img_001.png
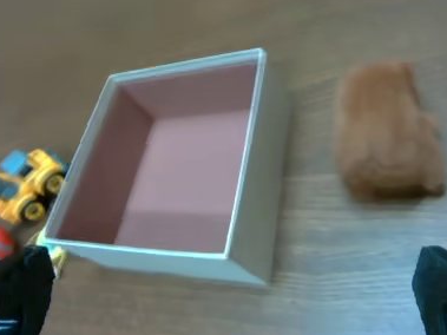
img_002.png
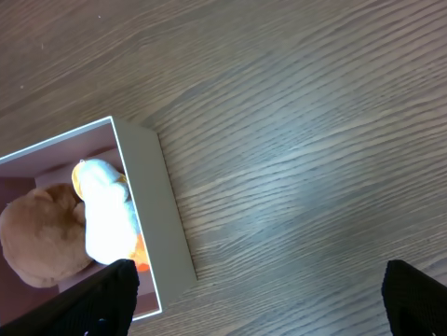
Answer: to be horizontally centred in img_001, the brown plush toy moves left.
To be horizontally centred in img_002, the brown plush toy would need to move right.
